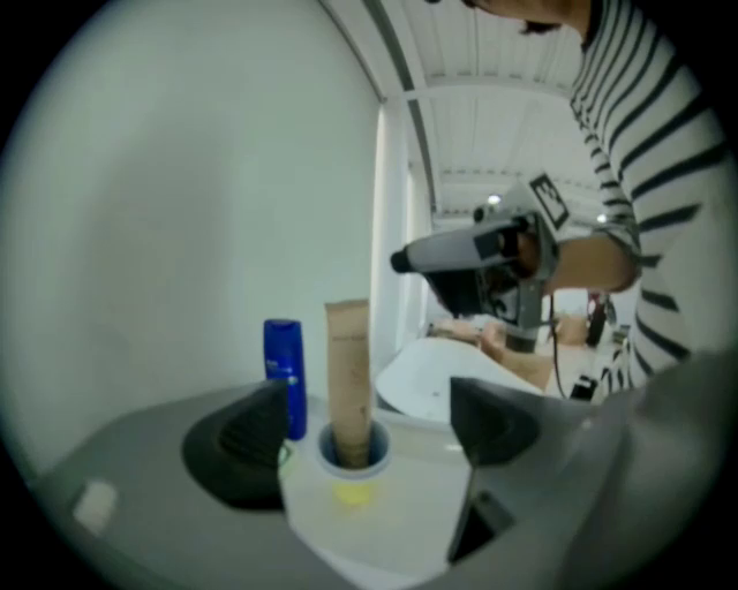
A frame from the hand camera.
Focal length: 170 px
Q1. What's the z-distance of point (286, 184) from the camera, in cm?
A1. 43.7

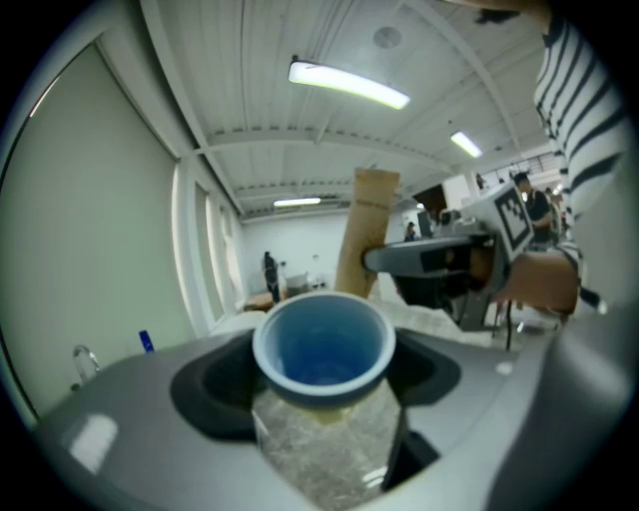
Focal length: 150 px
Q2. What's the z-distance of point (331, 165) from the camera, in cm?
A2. 284.6

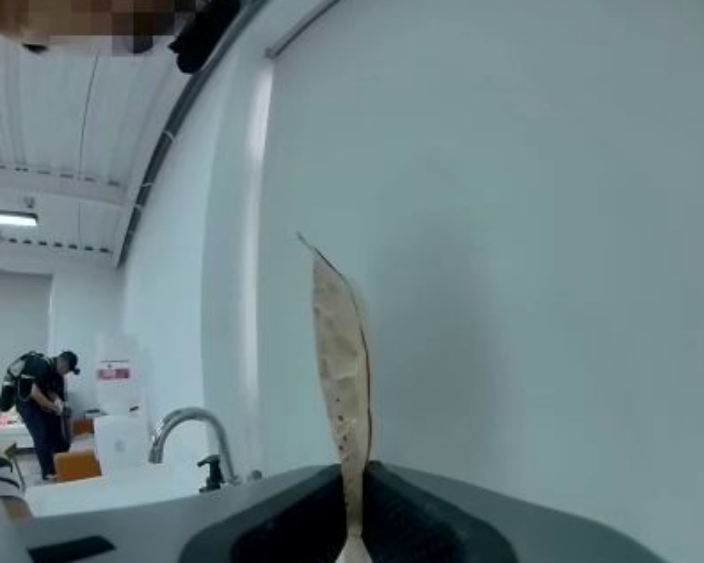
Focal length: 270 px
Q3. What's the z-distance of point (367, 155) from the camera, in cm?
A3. 62.7

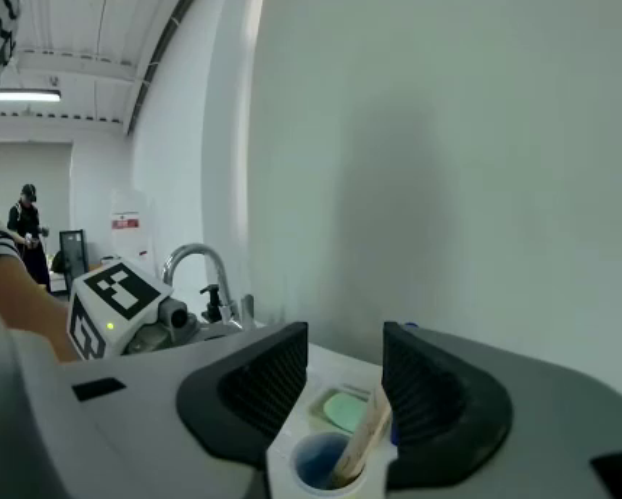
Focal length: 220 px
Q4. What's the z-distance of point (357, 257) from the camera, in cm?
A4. 52.3

